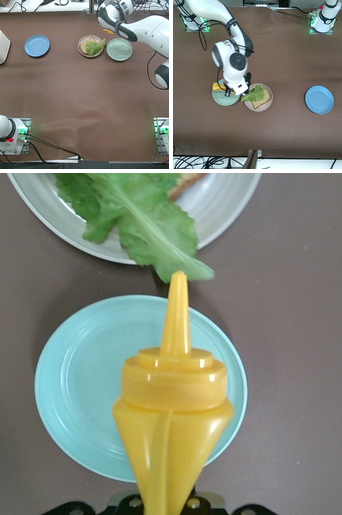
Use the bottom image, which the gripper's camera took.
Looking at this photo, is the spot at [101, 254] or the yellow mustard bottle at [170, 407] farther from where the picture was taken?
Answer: The spot at [101, 254]
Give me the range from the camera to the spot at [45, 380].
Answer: About 32.0 centimeters
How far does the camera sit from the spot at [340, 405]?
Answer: About 34.6 centimeters
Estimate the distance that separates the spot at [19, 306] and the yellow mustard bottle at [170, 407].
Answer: About 25.4 centimeters
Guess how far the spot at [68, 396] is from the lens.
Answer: About 33.8 centimeters
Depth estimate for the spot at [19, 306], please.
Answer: About 31.8 centimeters
